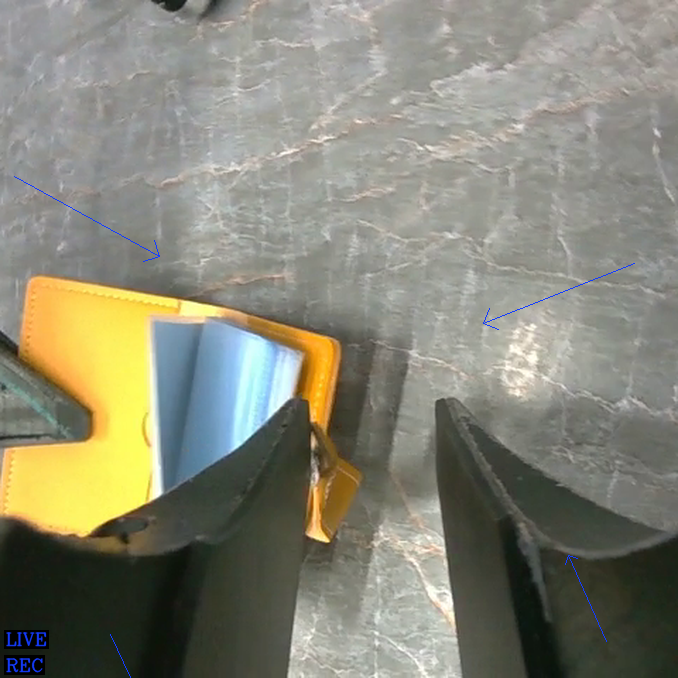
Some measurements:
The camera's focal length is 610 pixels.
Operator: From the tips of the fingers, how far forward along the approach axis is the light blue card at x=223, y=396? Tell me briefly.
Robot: 3.1 centimetres in the pointing direction.
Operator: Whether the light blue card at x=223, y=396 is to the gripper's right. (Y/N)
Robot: N.
